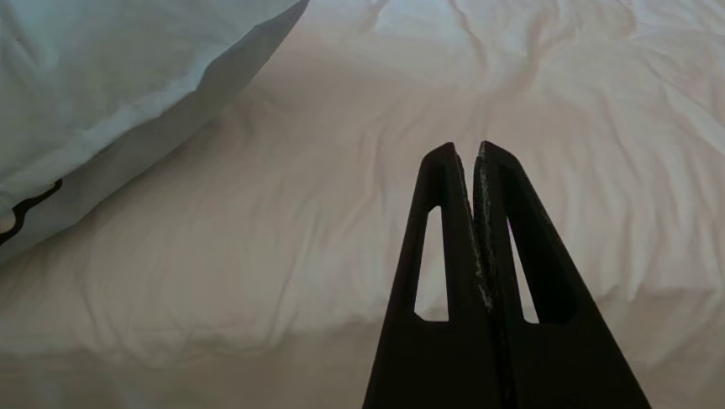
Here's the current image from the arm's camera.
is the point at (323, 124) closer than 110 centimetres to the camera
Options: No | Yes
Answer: Yes
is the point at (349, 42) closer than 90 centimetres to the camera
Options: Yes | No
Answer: Yes
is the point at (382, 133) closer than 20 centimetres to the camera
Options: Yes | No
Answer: No
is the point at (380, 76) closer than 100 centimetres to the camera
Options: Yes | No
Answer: Yes
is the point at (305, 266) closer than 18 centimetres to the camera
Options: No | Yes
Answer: No
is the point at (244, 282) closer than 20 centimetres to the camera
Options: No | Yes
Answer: No
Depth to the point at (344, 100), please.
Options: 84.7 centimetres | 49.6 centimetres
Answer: 49.6 centimetres
